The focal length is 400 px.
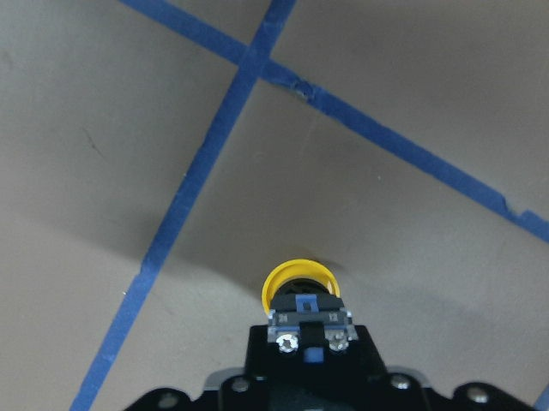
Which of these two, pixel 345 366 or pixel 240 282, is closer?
pixel 345 366

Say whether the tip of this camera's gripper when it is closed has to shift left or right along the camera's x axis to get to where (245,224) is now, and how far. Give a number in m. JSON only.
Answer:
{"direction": "left", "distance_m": 0.029}

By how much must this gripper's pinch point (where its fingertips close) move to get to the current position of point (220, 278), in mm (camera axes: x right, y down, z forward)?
(-42, -20, 50)

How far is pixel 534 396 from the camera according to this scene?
0.23m

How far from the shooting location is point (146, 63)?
0.615ft

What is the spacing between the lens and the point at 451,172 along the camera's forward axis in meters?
0.20

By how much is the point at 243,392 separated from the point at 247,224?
0.10 m

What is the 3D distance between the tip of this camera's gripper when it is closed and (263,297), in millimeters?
44

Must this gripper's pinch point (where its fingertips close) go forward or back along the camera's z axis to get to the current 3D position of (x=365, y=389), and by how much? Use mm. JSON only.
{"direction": "back", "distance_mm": 40}

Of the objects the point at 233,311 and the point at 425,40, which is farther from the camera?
the point at 233,311

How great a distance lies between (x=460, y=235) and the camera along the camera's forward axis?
0.21 m

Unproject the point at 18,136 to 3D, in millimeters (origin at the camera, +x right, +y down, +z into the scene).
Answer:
(-124, -34, 191)

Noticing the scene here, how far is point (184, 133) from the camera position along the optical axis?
0.639 ft

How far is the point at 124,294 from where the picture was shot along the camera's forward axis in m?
0.21

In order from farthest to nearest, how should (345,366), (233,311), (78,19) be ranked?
(233,311) > (78,19) > (345,366)

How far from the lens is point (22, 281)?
0.20m

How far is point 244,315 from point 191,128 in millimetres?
102

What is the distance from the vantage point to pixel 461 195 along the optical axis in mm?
209

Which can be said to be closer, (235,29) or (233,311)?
(235,29)

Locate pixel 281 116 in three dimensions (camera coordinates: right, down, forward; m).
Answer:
(0.002, -0.045, 0.196)

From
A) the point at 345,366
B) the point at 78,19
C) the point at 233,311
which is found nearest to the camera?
the point at 345,366

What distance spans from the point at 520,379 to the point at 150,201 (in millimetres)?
233

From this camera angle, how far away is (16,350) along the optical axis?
0.21 metres

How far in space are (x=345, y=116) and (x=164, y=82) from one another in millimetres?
89

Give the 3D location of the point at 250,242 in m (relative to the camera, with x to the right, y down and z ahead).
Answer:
(-0.014, 0.019, 0.207)

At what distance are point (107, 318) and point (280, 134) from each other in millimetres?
133

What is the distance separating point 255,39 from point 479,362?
215 millimetres
